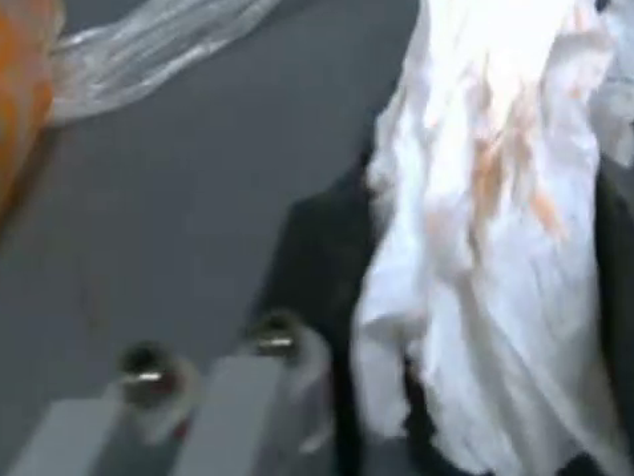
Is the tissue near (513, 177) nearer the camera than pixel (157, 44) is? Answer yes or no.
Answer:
Yes.
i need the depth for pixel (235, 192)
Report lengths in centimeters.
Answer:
Depth: 13.6 centimeters.
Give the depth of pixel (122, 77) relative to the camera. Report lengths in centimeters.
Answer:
It's 15.4 centimeters away.
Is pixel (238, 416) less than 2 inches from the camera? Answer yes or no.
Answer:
No.
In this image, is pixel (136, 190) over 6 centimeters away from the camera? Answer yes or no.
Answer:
Yes.
